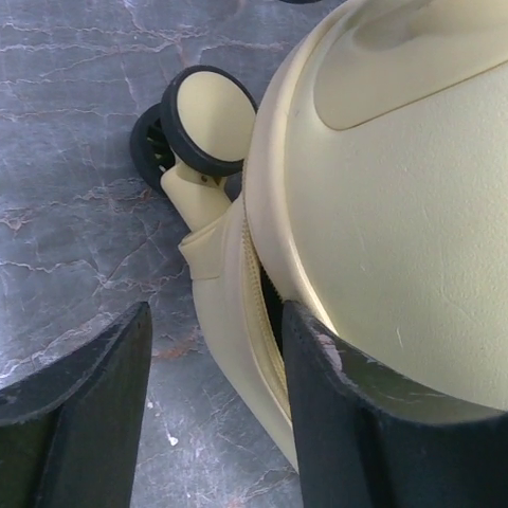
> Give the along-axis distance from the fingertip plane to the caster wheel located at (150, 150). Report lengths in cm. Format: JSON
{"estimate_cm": 11.3}
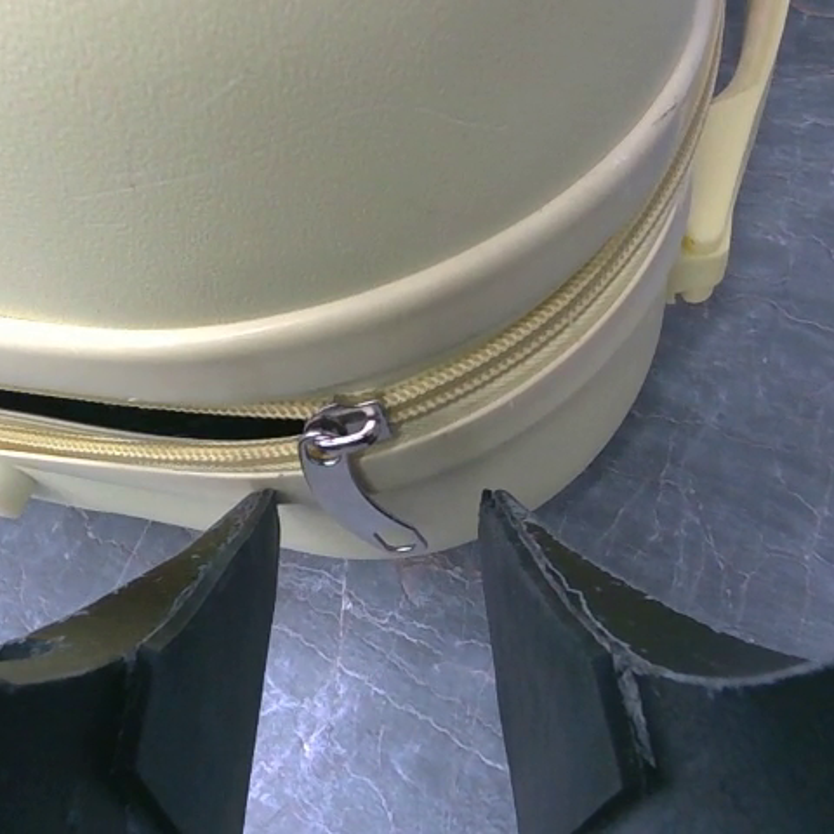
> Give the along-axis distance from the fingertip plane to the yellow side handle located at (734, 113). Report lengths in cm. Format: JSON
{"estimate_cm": 13.3}
